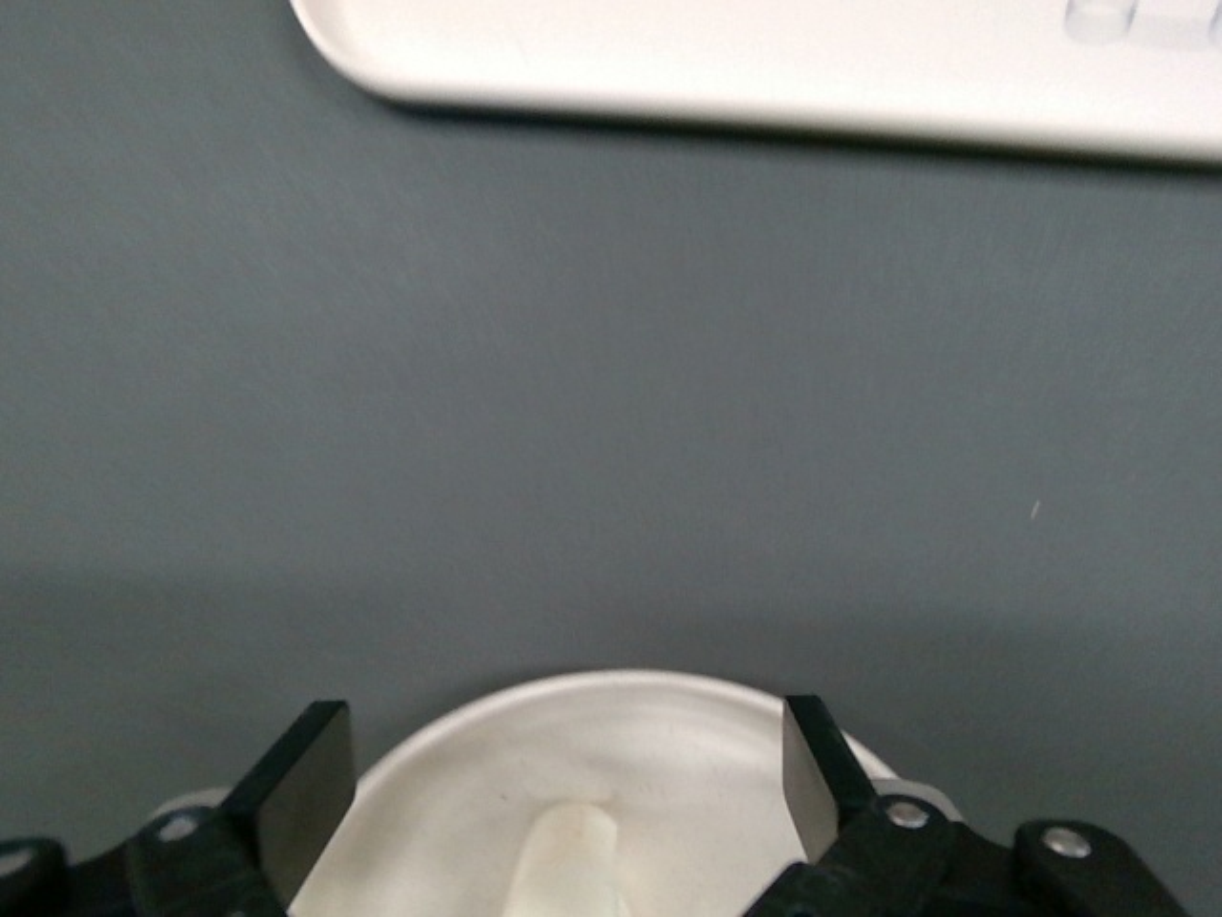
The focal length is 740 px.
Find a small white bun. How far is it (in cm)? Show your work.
Position in the image: (575, 862)
Opposite edges: (518, 859), (617, 859)
Span in the image = 617 − 518 = 99 px
Real span ≈ 2.9 cm
Distance = focal length × real span ÷ span in the image = 740 × 2.9 ÷ 99 = 21.7 cm
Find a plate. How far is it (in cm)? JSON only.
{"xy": [669, 767], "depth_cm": 21.9}
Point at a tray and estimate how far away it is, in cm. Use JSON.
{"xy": [764, 58], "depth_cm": 20.9}
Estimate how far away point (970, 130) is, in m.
0.210
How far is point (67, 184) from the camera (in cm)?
21.7
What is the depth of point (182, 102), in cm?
21.5
